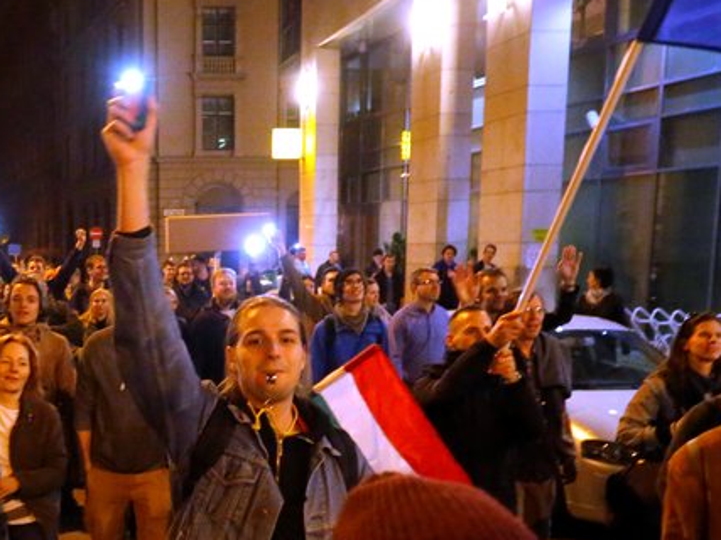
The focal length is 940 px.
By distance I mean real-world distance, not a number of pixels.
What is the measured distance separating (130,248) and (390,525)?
1456mm

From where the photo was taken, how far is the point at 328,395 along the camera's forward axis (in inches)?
137

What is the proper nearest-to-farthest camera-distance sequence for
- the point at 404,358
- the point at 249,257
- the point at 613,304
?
the point at 404,358 → the point at 613,304 → the point at 249,257

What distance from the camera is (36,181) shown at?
7414cm

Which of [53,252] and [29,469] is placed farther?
[53,252]

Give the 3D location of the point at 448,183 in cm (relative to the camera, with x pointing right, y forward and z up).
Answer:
(173, 1994, 175)

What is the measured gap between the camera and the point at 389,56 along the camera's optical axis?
27452mm

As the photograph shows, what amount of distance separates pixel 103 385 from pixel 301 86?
2437 centimetres

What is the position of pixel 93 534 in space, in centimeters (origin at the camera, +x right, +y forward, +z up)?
(-164, 552, -163)

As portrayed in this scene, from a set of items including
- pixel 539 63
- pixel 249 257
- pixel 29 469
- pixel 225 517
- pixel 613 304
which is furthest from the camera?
pixel 249 257

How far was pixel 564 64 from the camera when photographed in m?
16.5

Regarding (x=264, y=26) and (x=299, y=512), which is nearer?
(x=299, y=512)

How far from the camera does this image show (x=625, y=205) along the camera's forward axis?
1829 cm

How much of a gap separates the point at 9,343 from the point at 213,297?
14.2ft

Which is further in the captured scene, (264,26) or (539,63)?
(264,26)

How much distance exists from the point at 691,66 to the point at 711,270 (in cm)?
339

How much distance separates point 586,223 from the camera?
19.3 metres

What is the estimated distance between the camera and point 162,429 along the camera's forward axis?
107 inches

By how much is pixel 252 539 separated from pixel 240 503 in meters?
0.10

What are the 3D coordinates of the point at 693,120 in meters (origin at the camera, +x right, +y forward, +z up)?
(5.35, 16.49, 2.39)

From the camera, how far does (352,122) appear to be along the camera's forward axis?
98.3 ft

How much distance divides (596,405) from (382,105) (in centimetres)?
2114

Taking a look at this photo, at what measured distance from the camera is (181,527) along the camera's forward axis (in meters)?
2.52
